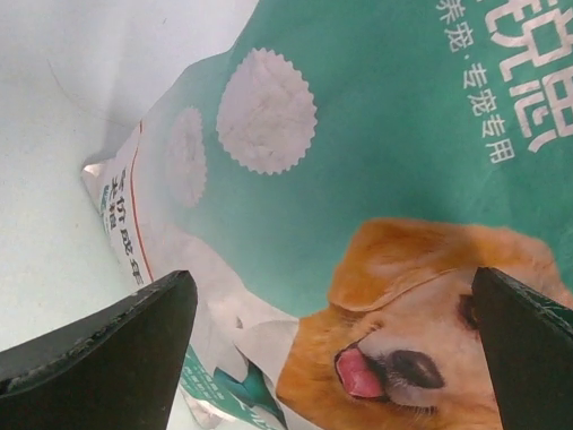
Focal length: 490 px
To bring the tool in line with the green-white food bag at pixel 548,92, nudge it right.
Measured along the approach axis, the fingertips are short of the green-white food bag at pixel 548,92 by 3.0 centimetres.
